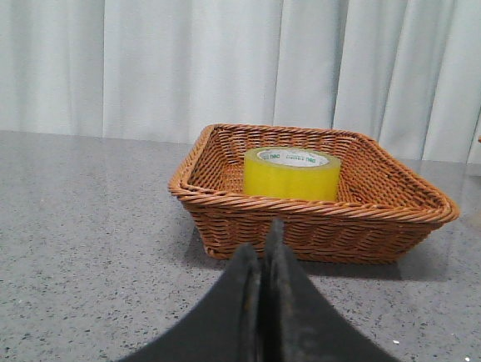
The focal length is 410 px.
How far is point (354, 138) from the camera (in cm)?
62.0
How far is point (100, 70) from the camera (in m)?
0.73
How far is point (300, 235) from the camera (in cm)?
33.8
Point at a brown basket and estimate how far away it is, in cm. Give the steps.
Location: (333, 229)
Edge pixels: (169, 189), (451, 199)
Apparent size = sqrt((451 - 169)**2 + (199 - 189)**2) = 282 px
True size ~ 24.0 cm
Distance from the camera = focal length * true size / apparent size = 410 * 24.0 / 282 = 34.9 cm
